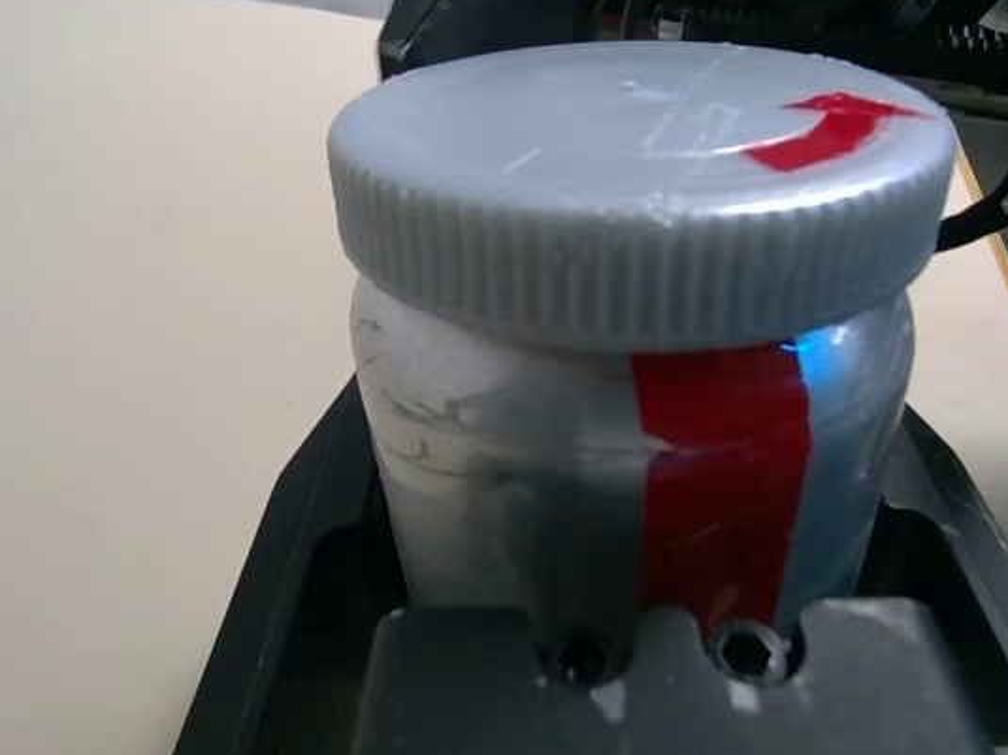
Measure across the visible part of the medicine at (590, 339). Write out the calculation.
Physical size ≈ 5.3 cm
Endpoints: (353, 339), (912, 339)
Size in the image = 912 - 353 = 559 px
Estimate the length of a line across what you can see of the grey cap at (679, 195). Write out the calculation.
Physical size ≈ 5.2 cm
Endpoints: (336, 195), (944, 195)
Size in the image = 944 - 336 = 608 px
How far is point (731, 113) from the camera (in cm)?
7.1
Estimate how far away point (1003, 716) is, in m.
0.06
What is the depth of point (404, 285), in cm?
6.2
